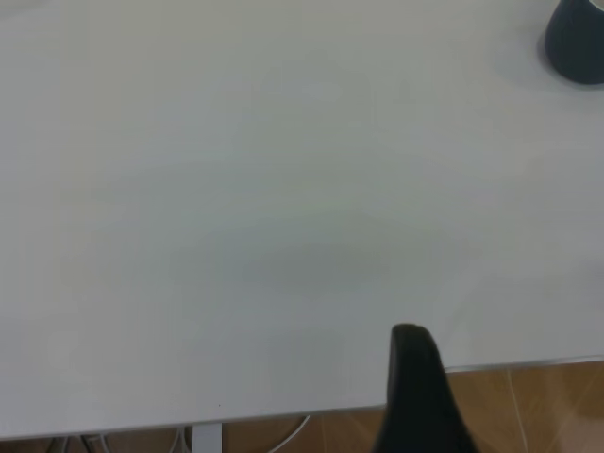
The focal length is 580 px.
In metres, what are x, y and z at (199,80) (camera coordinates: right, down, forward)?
(-0.110, -0.155, 0.588)

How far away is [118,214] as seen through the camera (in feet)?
1.70

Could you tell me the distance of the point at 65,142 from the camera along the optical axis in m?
0.55

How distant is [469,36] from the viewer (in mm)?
610

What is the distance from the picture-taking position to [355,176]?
0.53 meters

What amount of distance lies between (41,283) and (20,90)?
0.719 ft

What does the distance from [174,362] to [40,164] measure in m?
0.24

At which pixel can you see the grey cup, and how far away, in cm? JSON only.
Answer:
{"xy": [578, 42], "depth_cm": 54.5}

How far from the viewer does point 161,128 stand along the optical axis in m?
0.56

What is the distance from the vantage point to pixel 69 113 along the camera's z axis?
1.871 ft

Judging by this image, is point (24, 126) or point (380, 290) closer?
point (380, 290)

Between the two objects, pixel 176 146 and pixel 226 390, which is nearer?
pixel 226 390

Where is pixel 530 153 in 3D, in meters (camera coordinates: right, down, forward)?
(0.207, -0.075, 0.541)

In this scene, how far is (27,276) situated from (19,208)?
70mm

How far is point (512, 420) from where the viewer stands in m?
1.33

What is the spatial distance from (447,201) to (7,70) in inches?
18.15

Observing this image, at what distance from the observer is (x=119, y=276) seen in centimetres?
49.0
